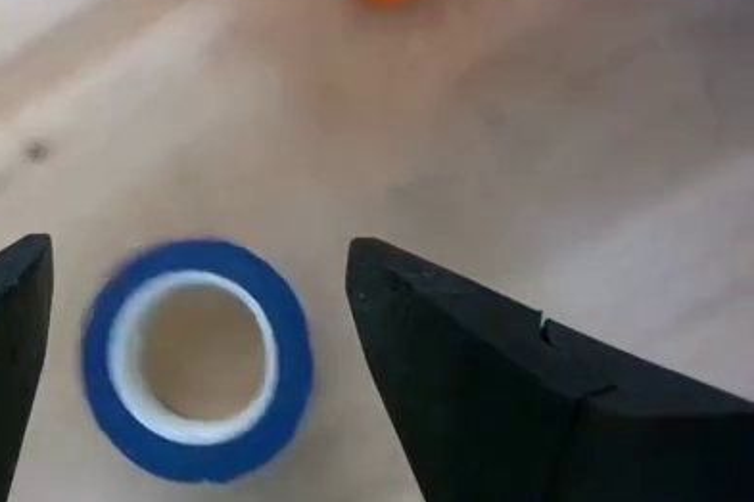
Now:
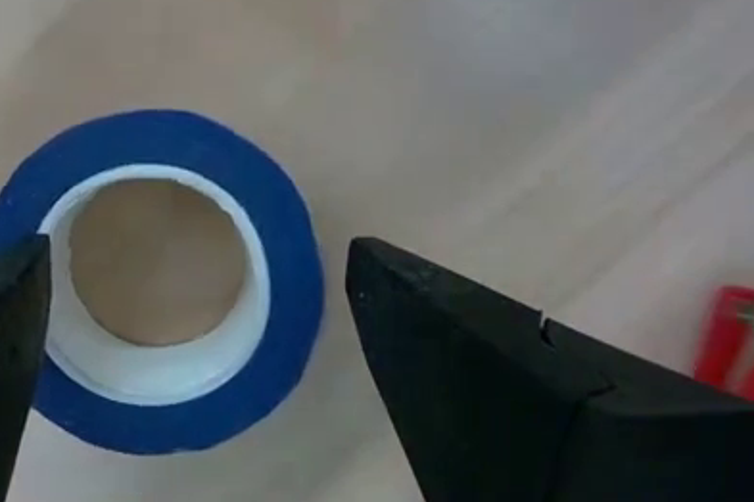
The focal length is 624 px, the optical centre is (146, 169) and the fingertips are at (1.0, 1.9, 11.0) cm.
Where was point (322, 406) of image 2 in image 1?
[310, 473]
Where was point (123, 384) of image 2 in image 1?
[169, 429]
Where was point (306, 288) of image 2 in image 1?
[300, 376]
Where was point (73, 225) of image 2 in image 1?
[150, 315]
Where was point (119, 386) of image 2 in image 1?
[166, 429]
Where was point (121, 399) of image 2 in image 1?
[165, 435]
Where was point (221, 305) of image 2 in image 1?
[243, 397]
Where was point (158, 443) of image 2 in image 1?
[190, 472]
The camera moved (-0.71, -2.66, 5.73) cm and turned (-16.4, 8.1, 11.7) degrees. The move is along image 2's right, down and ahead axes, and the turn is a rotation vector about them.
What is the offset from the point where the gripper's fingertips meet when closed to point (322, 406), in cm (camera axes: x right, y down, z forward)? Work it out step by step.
Match in image 1: (310, 473)
Lens distortion: small
With the camera's turn undone = (310, 473) rotated by (16.4, -8.1, -11.7) degrees = (244, 244)
Disparity in y = 244 - 406 = -162 px
Pixels from centre = 244 - 169 = 75 px
Depth = (focal length × move down - pixels from centre × move ahead) / disparity = (624 × (-2.66) - 75 × 5.73) / (-162) = (-1659.84 - 429.75) / (-162) = -2089.59 / (-162) = 12.9 cm
Right of the camera = (x - centre x) × depth / focal length = (322 - 146) × 12.9 / 624 = 3.6 cm
Down from the camera = (y - centre y) × depth / focal length = (406 - 169) × 12.9 / 624 = 4.9 cm
From the fingertips = (right, down, depth) - fingertips = (3.6, 4.9, 12.9) - (1.0, 1.9, 11.0) = (2.6, 3.0, 1.9) cm
Between the fingers? no
